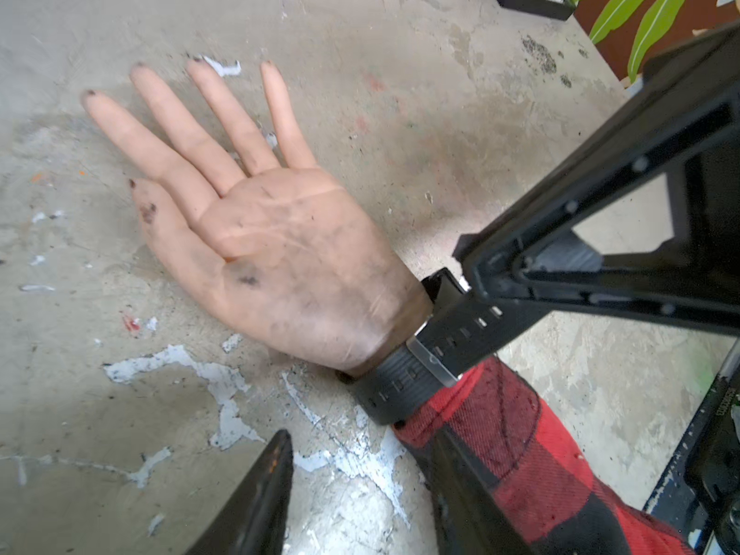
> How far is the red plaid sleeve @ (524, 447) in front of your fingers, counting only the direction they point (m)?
0.019 meters
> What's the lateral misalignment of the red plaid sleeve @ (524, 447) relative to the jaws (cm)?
right 6.4 centimeters
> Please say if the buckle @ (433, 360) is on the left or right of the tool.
right
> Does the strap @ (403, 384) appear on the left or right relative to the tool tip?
right
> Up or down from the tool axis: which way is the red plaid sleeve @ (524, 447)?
down
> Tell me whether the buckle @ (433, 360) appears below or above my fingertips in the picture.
above
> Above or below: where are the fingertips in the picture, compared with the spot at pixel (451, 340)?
below
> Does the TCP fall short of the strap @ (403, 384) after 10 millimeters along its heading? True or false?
true
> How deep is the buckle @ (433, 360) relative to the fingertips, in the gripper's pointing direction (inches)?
1.2 inches
